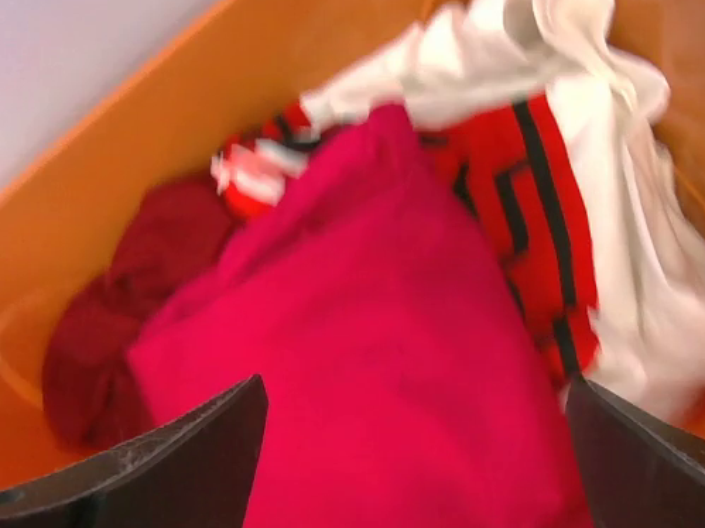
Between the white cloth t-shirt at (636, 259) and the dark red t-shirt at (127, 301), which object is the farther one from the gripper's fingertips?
dark red t-shirt

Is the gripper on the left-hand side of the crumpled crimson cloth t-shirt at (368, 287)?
No

